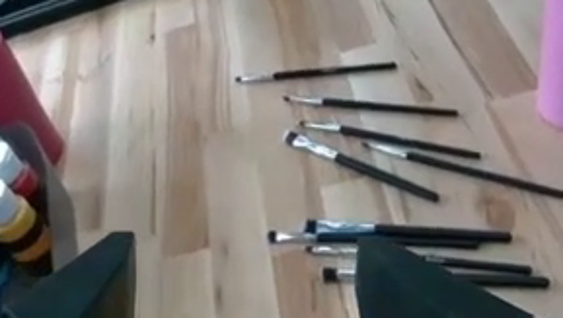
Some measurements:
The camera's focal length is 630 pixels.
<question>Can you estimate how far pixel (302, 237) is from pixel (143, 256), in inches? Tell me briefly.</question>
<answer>Roughly 4.9 inches.</answer>
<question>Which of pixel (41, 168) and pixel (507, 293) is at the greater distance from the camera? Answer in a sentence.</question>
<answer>Pixel (41, 168) is further.</answer>
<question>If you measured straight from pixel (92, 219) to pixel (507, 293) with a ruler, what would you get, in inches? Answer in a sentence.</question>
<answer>It comes to 12.5 inches.</answer>
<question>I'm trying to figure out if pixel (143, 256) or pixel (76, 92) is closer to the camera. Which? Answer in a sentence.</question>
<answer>That would be pixel (143, 256).</answer>
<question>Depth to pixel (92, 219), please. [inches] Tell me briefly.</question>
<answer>20.3 inches or so.</answer>
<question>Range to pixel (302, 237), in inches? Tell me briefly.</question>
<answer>Somewhere near 17.9 inches.</answer>
